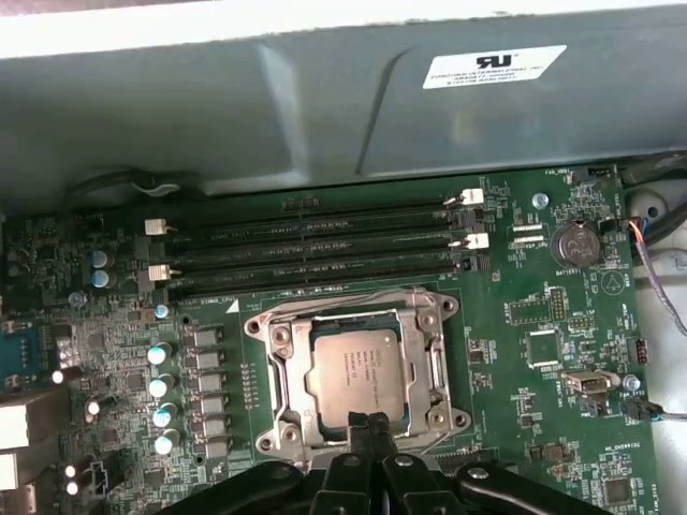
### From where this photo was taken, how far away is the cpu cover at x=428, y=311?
200 mm

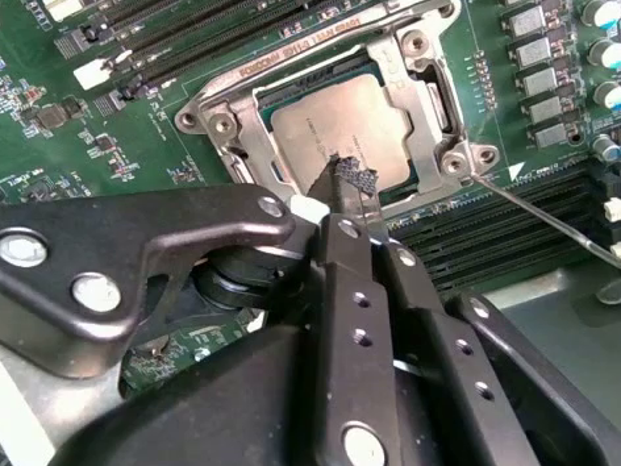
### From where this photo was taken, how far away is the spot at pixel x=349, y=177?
151 mm

